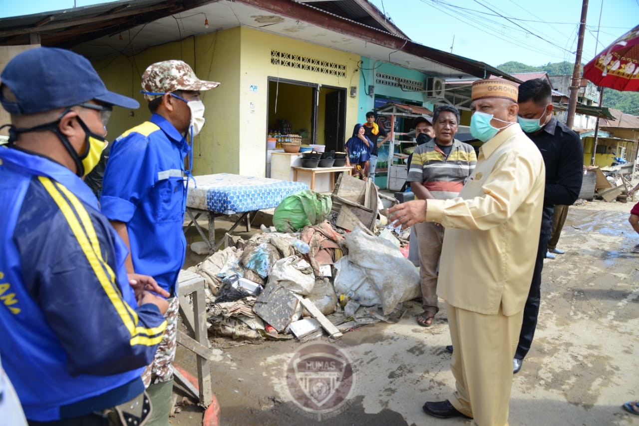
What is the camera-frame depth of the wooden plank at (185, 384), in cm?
250.0
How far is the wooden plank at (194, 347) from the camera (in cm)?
232.6
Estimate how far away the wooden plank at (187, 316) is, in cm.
250.6
